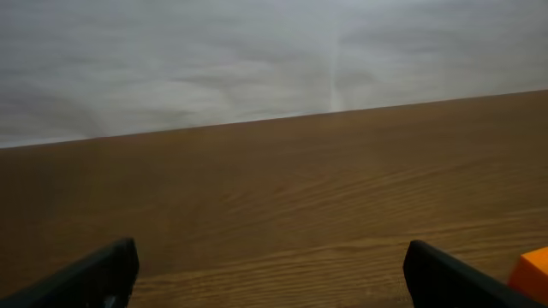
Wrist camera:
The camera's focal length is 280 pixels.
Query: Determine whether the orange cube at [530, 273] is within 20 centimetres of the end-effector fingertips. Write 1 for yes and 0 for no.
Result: 0
